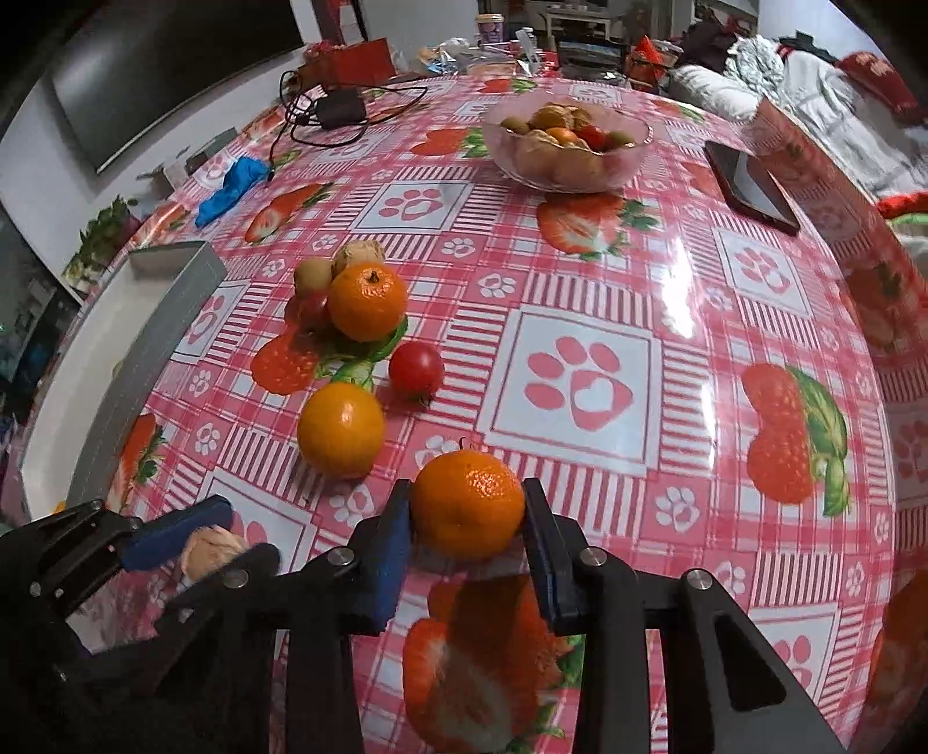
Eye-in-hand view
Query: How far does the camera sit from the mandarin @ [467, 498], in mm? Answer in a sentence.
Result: The mandarin @ [467, 498] sits about 95 millimetres away.
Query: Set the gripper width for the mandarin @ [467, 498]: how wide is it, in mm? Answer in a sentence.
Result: It measures about 33 millimetres.
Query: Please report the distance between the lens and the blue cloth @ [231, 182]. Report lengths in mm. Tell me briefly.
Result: About 294 millimetres from the camera.
